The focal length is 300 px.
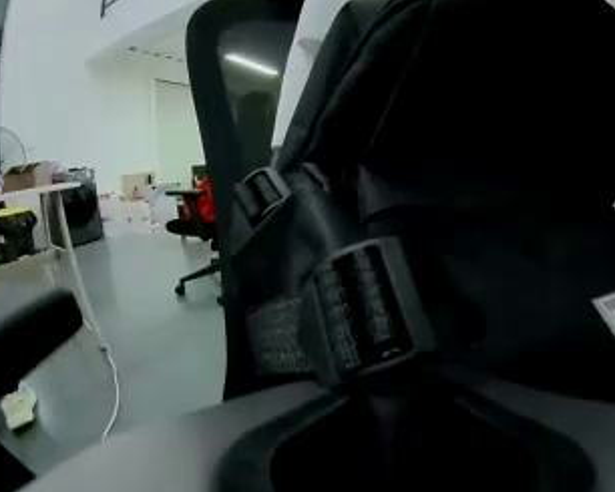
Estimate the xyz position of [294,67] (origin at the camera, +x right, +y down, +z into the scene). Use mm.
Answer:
(-21, -184, 291)

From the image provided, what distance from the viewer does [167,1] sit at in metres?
2.70

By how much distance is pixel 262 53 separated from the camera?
33.8 centimetres

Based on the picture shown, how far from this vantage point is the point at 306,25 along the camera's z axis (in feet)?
0.88

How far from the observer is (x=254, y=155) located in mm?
330

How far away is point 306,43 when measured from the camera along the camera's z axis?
0.904ft

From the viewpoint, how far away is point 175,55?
4.31 metres

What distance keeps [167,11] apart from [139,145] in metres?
2.26

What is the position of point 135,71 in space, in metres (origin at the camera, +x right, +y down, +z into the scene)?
(-2.760, -2.549, 4.167)

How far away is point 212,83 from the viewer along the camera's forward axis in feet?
1.11

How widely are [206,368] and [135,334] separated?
0.56 meters

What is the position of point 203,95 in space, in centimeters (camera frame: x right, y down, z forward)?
(-12.7, -17.0, 33.5)

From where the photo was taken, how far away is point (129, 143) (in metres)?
4.36

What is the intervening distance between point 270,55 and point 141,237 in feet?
13.51

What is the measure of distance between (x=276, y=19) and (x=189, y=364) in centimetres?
130.1

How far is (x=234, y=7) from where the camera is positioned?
335 millimetres
